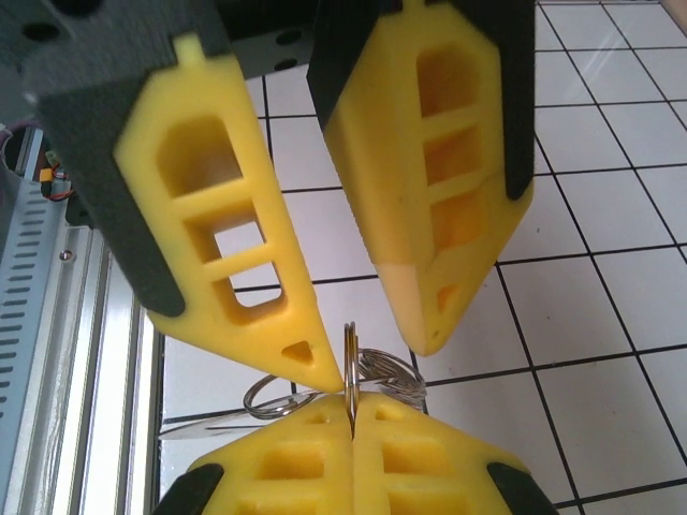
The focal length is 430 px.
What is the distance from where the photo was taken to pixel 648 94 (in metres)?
0.535

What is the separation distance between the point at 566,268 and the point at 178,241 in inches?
16.40

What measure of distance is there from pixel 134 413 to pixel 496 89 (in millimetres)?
333

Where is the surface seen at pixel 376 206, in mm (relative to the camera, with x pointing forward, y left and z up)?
(88, -7, 11)

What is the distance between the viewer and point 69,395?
0.314 meters

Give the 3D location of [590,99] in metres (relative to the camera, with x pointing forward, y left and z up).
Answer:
(0.521, -0.307, 0.202)

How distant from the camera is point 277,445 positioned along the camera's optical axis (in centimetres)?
7.1

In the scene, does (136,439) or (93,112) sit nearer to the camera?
(93,112)

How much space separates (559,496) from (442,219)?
325 millimetres

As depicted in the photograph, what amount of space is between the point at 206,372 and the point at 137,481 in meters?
0.084

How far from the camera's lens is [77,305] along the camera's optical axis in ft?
1.129

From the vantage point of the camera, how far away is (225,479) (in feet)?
0.199

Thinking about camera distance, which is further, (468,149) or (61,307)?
(61,307)

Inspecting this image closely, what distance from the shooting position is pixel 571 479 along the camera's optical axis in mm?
319

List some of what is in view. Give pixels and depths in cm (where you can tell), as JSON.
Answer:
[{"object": "metal rail", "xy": [97, 354], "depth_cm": 32.9}, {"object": "keyring", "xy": [276, 398]}]

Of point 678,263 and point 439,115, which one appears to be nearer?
point 439,115

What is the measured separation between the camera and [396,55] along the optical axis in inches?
2.47

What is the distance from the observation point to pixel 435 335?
0.085 m
